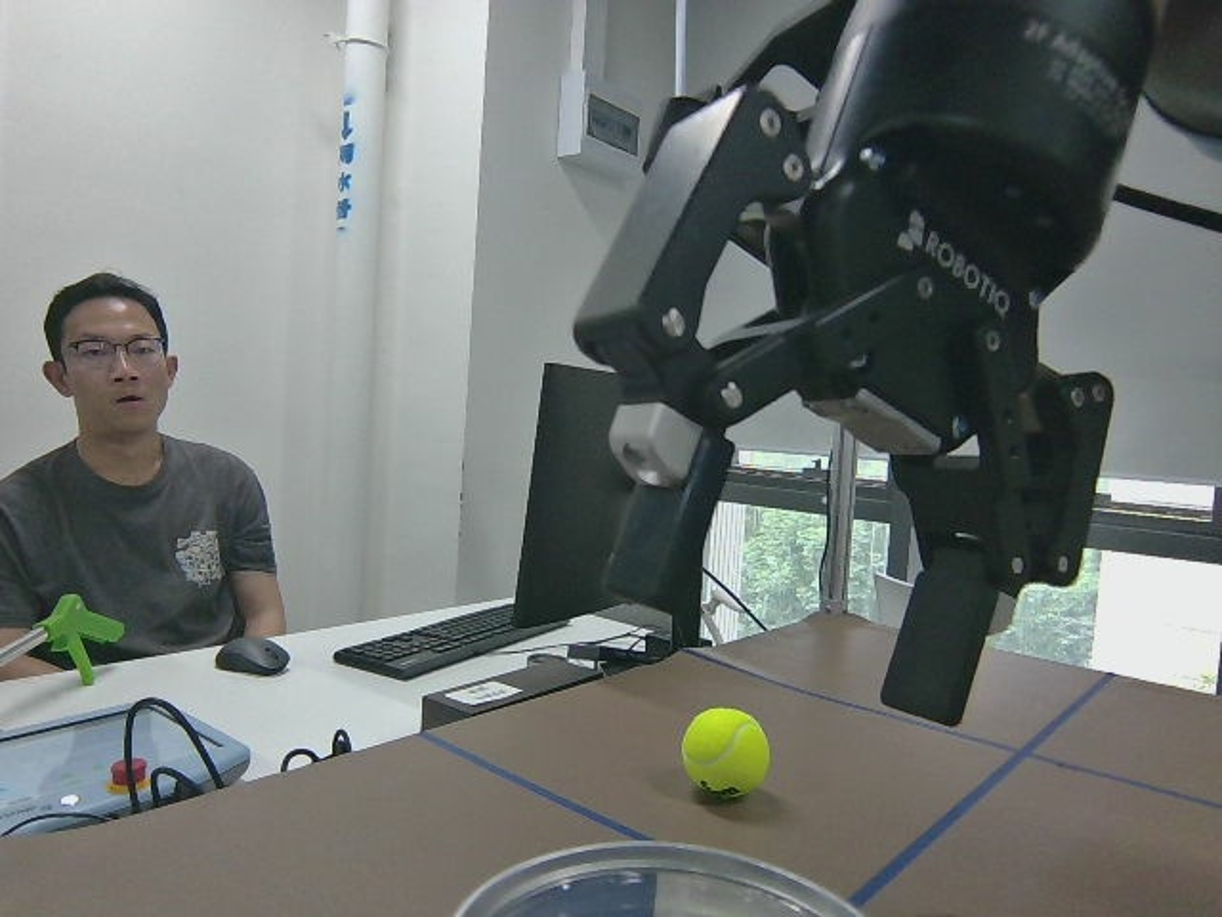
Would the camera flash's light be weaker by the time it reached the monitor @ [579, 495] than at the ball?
yes
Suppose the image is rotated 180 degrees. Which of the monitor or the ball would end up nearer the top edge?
the ball
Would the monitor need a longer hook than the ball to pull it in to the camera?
yes
